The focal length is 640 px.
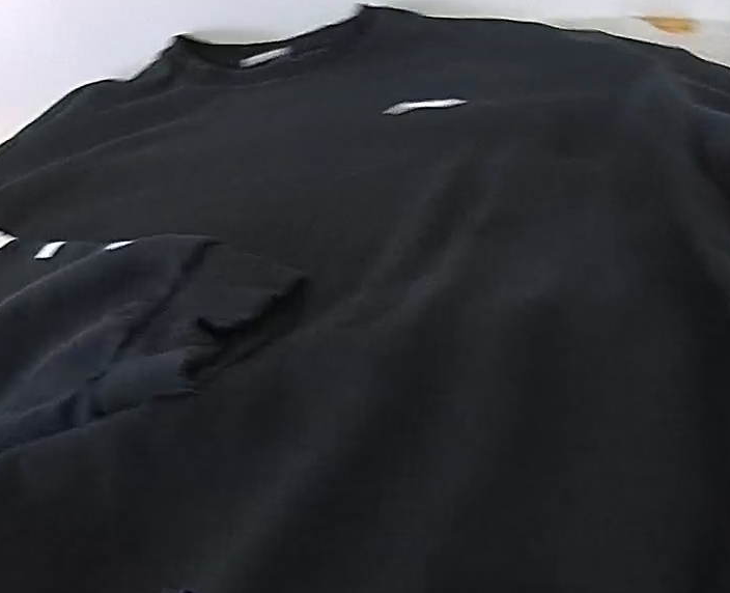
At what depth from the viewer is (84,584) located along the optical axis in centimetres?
18.3

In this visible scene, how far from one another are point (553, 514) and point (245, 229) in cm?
22.4

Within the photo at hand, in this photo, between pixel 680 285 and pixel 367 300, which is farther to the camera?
pixel 367 300

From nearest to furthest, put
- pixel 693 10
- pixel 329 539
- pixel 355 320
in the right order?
pixel 329 539 → pixel 355 320 → pixel 693 10

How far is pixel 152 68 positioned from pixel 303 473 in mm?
482

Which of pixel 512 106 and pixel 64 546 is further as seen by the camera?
pixel 512 106

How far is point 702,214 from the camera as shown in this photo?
0.233 metres

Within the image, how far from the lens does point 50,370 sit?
10.45 inches

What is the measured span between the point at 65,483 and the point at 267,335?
9.8 cm

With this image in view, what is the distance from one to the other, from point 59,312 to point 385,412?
0.185 metres

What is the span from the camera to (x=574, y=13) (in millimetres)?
554

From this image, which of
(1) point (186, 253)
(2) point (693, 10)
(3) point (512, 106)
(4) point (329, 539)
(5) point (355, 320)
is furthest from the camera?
(2) point (693, 10)

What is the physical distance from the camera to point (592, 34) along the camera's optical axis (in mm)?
468

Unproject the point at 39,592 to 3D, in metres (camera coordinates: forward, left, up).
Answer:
(0.181, 0.116, -0.093)

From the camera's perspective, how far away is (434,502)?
18.1 centimetres

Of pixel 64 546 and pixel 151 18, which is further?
pixel 151 18

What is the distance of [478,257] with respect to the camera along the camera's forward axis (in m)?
0.258

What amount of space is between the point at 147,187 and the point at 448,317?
257mm

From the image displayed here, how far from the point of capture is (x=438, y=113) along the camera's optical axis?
1.284 ft

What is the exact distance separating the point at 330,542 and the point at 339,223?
0.170 meters

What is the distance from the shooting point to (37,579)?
18.4cm

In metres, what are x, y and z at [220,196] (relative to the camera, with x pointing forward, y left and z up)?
(0.370, 0.086, 0.061)

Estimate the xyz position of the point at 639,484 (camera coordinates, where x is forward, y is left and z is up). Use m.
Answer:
(0.168, -0.080, -0.054)
